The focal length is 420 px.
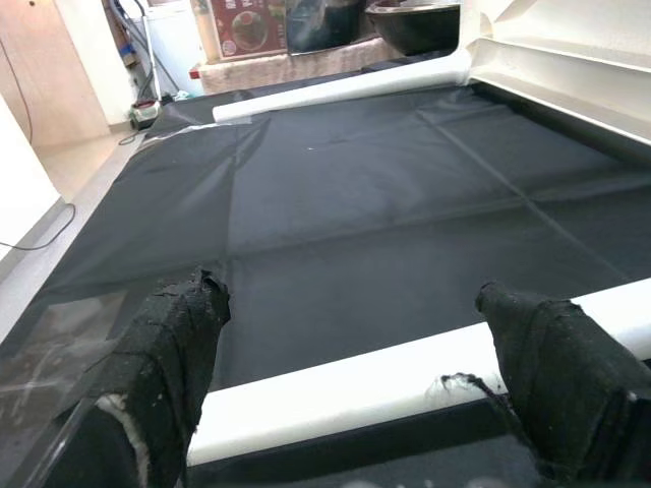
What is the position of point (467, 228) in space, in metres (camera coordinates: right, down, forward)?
(0.103, -0.012, 0.310)

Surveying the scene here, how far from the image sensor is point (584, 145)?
403 mm

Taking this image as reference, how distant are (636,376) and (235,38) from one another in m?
1.219

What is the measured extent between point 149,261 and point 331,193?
0.165 m

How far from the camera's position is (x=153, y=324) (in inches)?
2.90

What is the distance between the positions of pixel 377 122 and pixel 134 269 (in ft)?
1.137

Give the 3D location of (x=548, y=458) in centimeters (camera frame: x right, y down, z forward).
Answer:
(4.1, 4.0, 7.7)

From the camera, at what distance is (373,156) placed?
1.454 ft

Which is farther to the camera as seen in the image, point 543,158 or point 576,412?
point 543,158

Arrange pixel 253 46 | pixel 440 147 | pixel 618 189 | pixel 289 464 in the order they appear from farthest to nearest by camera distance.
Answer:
pixel 253 46 → pixel 440 147 → pixel 618 189 → pixel 289 464

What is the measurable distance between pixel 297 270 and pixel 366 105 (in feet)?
1.238

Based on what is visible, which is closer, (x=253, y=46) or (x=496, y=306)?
(x=496, y=306)

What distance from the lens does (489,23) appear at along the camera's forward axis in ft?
1.770

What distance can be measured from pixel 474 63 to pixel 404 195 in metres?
0.352

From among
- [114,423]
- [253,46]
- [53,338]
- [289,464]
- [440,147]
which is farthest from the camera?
[253,46]

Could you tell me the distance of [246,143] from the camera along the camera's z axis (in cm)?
52.1

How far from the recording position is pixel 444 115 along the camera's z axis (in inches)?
20.59

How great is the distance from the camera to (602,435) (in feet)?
0.211

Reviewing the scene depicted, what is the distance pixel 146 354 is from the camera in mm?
67

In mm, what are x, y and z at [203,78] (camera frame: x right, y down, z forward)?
(-334, -441, 1100)

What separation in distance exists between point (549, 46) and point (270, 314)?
420 mm

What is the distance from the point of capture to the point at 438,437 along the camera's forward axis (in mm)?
174

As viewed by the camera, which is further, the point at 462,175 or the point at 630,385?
the point at 462,175
